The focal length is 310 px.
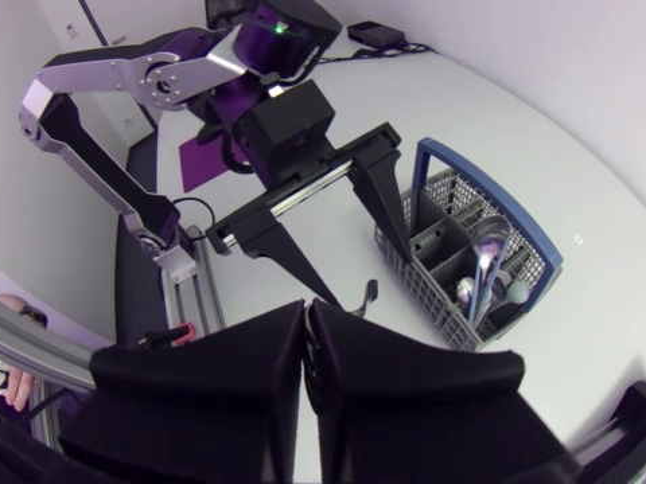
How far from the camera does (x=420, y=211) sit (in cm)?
43.3

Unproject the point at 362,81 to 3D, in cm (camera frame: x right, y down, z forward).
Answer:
(12.3, -48.1, 82.4)

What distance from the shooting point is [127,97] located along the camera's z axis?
6.962 feet

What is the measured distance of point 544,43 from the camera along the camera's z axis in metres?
0.471

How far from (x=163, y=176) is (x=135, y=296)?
1082mm

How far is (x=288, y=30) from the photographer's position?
0.540 feet

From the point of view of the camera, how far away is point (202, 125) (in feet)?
2.887

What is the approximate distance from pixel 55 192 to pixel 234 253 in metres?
1.494

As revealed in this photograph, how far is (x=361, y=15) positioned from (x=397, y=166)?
1.004 metres

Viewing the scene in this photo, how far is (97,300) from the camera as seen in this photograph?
132.7 centimetres

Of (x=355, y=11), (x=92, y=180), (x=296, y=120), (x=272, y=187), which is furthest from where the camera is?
(x=355, y=11)

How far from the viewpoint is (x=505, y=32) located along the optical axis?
22.09 inches

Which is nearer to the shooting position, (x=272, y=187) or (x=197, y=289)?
(x=272, y=187)

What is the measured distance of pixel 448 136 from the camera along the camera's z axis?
2.029ft

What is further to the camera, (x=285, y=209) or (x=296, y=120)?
(x=285, y=209)

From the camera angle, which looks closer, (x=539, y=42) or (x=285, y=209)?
(x=285, y=209)

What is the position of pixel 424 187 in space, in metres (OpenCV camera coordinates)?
(0.139, -0.073, 0.398)

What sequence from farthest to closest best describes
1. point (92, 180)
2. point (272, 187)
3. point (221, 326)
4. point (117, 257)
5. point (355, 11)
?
1. point (117, 257)
2. point (355, 11)
3. point (221, 326)
4. point (92, 180)
5. point (272, 187)

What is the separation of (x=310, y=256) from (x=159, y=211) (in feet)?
0.856

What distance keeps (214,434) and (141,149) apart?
304.3 centimetres

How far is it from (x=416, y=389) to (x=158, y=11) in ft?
9.360

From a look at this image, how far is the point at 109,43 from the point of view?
1674 mm

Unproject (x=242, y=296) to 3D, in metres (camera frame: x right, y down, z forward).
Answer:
(-0.136, 0.094, 0.506)
